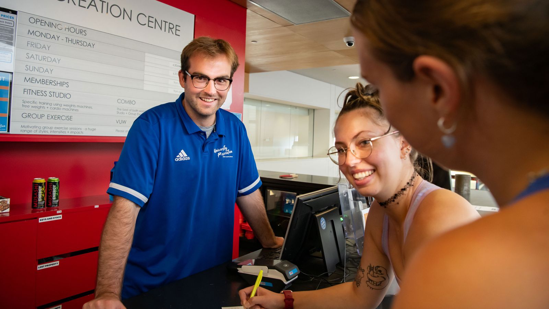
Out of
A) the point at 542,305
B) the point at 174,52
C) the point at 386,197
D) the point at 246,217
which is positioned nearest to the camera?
the point at 542,305

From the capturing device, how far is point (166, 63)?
293 centimetres

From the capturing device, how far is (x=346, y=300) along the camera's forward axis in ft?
4.19

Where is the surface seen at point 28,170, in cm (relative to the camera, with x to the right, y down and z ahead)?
(-171, 11, 243)

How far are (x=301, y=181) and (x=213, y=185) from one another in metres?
1.32

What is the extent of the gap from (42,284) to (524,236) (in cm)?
273

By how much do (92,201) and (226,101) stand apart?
1.50 m

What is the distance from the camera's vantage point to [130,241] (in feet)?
5.17

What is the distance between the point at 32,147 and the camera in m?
2.43

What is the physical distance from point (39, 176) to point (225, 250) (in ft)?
5.04

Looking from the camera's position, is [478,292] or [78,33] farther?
[78,33]

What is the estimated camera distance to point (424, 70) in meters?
0.38

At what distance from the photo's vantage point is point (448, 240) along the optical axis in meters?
0.35

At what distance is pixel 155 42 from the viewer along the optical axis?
2.85 m

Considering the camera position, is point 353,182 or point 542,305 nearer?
point 542,305

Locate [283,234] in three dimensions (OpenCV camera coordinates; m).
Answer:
(0.09, 0.74, 3.26)

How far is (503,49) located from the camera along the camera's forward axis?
34cm

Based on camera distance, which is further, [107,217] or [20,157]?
[20,157]

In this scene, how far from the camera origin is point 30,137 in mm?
2217

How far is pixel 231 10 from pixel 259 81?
3.64 m

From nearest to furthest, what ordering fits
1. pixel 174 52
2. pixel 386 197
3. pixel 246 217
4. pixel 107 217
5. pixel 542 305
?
pixel 542 305
pixel 386 197
pixel 107 217
pixel 246 217
pixel 174 52

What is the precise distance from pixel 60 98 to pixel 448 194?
240 centimetres

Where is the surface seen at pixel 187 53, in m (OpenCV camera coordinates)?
(-0.47, -0.54, 1.87)
